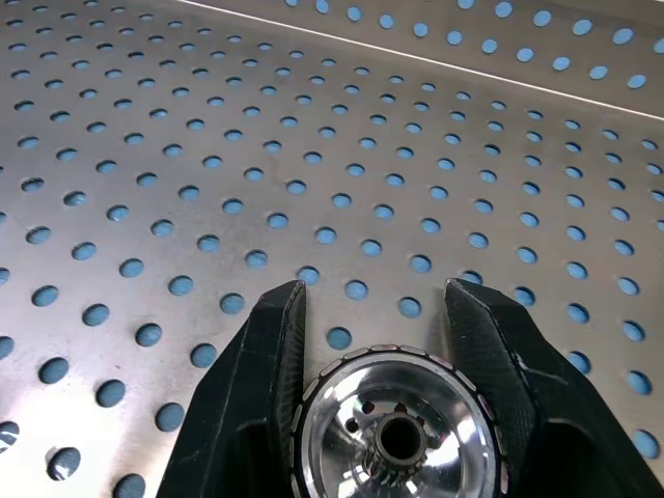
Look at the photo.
Question: What distance is the metal rollers near (399, 430) from the camera at in centimeters?
Answer: It's 8 centimetres away.

Question: How far away does pixel (101, 331) sit from the point where this was shot in centimeters?
Answer: Somewhere near 10 centimetres.

Question: Has pixel (298, 101) got more than 7 centimetres of space between it and the camera? Answer yes or no.
Answer: yes

Question: Nearer to camera: pixel (651, 324), or pixel (148, 416)?
Answer: Pixel (148, 416) sits closer.

